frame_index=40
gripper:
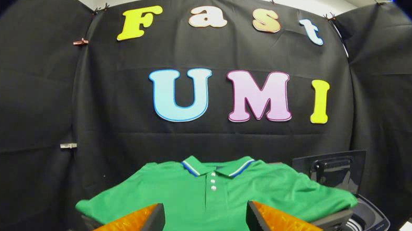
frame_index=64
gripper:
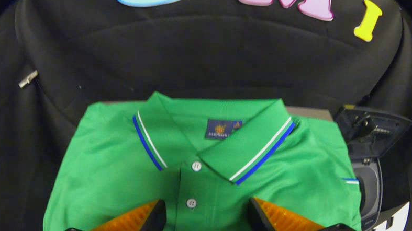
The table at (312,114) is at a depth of 23.4 centimeters.
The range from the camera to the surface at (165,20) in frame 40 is 90.7 centimeters.
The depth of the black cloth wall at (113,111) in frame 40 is 87.0 centimeters.
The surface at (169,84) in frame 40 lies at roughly 88.7 centimeters from the camera.
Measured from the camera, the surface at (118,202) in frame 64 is 13.0 centimeters away.
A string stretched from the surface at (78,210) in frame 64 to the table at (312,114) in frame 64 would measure 34.7 centimeters.
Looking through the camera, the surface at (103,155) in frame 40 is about 86.0 centimeters away.
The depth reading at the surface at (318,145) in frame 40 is 88.6 centimeters.
